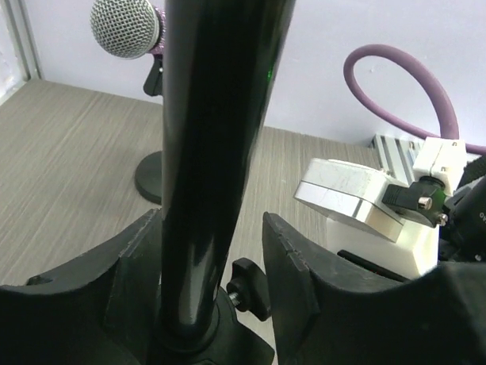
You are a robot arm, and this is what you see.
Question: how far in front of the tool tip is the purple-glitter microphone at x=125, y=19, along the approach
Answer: ~6.7 inches.

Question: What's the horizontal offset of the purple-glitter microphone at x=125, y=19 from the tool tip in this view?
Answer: Left by 2.6 inches.

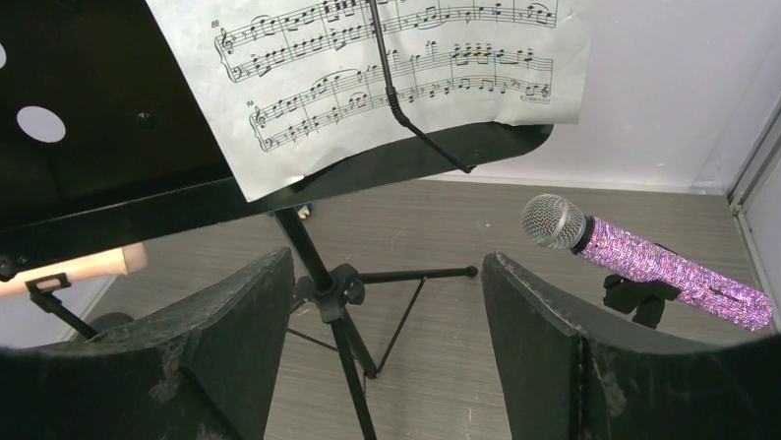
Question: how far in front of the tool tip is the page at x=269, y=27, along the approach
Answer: ~4.7 inches.

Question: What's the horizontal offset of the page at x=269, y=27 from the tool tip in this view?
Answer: Left by 2.3 inches.

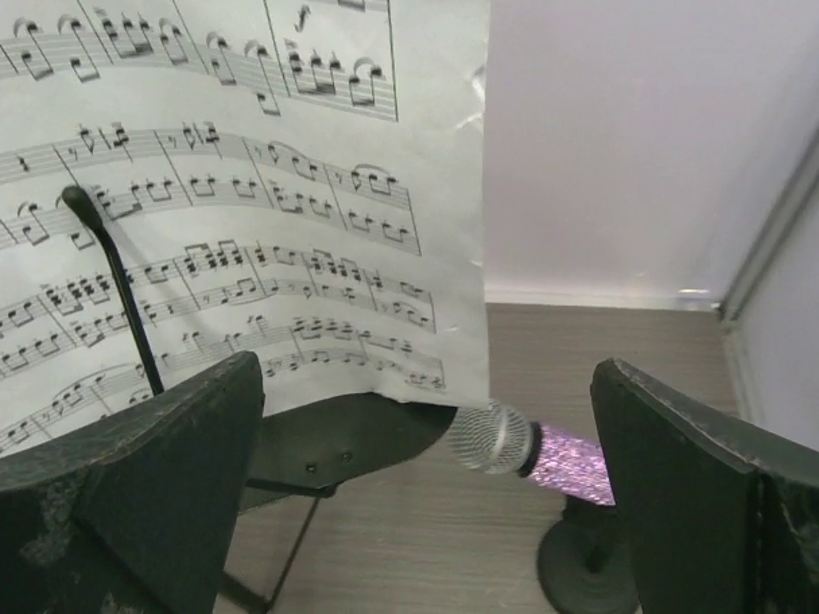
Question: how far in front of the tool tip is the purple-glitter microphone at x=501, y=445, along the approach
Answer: ~3.3 inches.

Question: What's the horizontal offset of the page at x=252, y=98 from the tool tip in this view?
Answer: Left by 1.4 inches.

